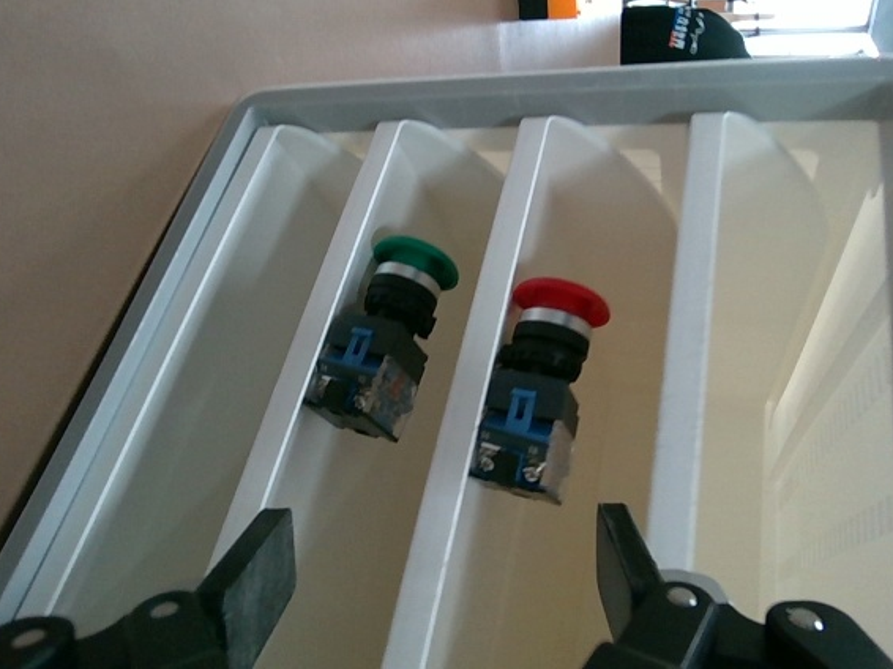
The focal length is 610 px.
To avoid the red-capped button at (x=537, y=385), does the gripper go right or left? left
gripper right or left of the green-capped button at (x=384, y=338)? right
